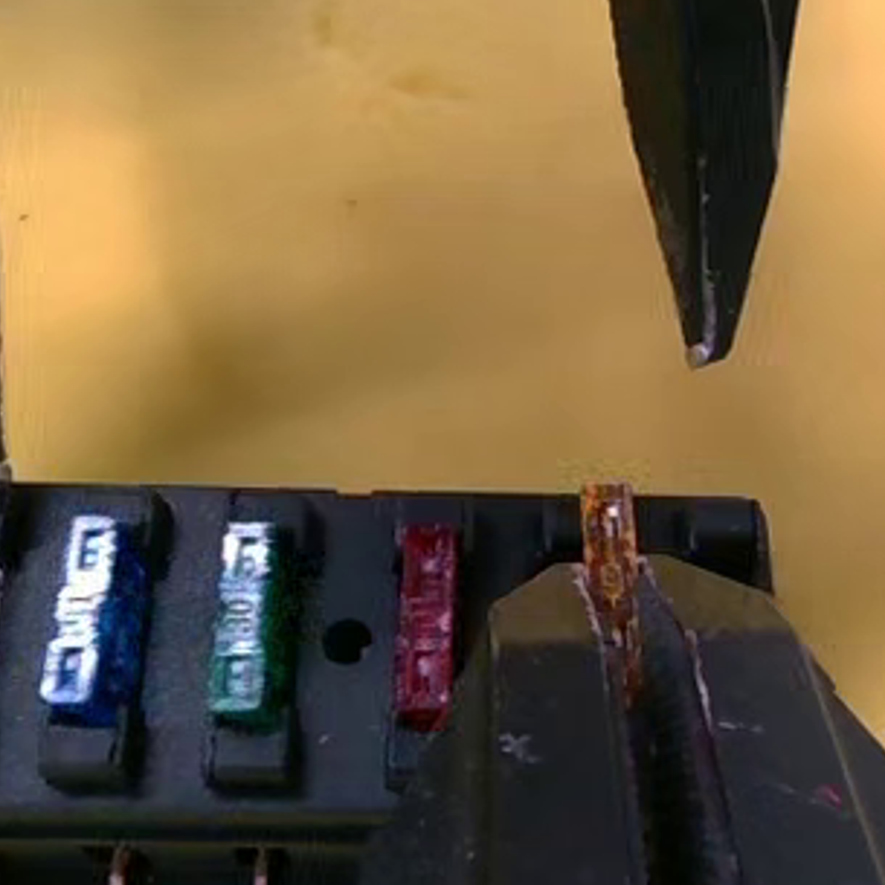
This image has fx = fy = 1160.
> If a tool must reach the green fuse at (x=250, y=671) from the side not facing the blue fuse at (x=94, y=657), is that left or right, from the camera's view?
right
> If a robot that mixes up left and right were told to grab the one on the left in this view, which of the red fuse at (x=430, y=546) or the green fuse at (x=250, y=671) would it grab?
the red fuse
